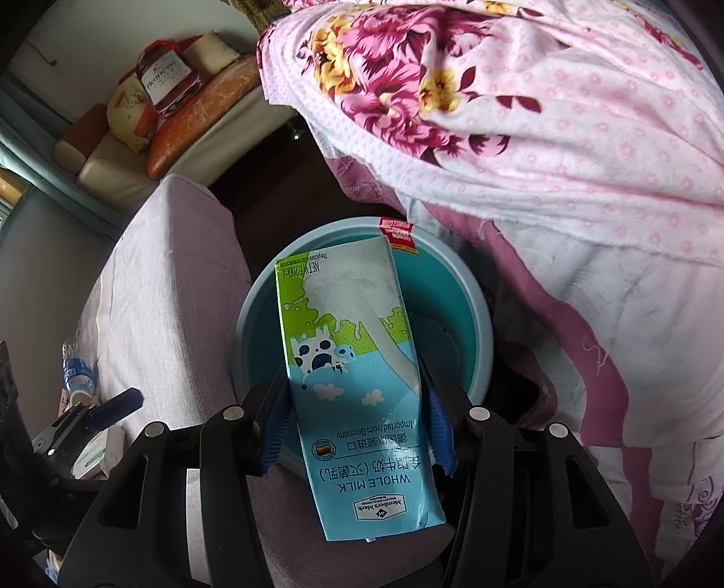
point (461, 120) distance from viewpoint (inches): 4
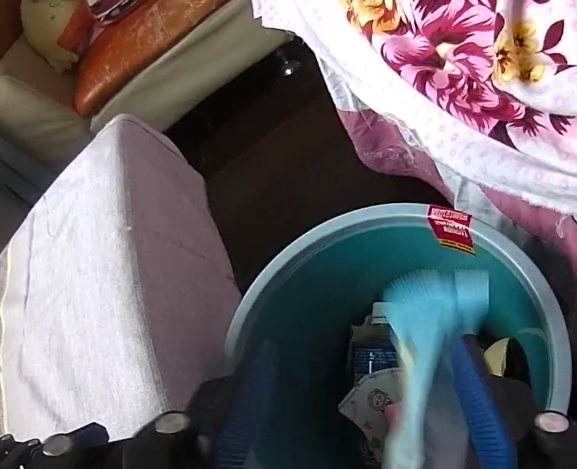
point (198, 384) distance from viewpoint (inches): 10
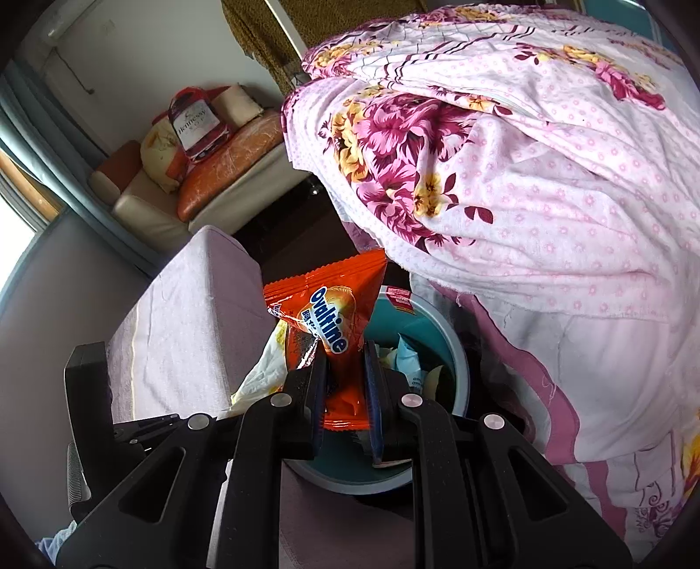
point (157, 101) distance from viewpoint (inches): 41
